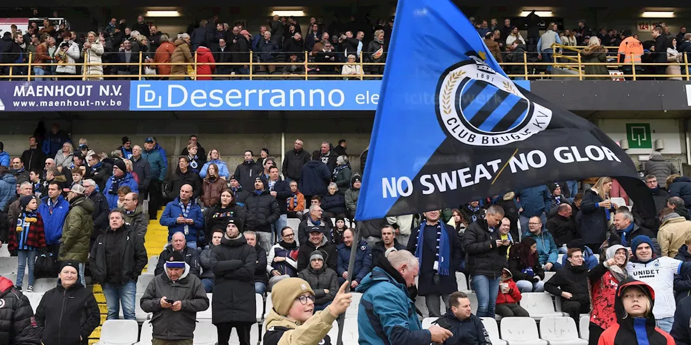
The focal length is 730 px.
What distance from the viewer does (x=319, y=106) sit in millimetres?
16359

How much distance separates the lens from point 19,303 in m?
7.50

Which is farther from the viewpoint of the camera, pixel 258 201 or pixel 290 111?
pixel 290 111

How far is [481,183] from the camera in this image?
4.24 m

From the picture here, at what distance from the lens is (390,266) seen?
4.41m

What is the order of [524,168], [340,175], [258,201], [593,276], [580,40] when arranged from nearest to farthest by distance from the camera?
[524,168], [593,276], [258,201], [340,175], [580,40]

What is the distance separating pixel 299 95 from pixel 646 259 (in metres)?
9.91

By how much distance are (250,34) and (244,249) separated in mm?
12514

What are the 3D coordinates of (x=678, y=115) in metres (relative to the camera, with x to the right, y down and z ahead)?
(8.54, -1.46, 18.70)

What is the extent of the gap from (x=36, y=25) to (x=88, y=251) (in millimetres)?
11260

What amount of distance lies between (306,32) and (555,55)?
7499 millimetres

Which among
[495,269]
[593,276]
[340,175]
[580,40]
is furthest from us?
[580,40]

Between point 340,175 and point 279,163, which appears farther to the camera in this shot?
point 279,163

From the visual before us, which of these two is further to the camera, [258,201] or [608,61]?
[608,61]

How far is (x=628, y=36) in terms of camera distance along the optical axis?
19750 millimetres

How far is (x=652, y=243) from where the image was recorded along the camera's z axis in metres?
8.29

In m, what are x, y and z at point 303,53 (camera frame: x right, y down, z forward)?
(-1.03, -2.94, 18.06)

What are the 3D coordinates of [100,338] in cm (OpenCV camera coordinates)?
(-308, 209, 918)

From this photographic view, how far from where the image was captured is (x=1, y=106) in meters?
16.3

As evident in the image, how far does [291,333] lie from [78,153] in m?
11.5

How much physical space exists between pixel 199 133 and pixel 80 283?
413 inches

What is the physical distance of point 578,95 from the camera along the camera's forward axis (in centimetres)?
1672

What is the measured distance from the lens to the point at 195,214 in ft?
36.3
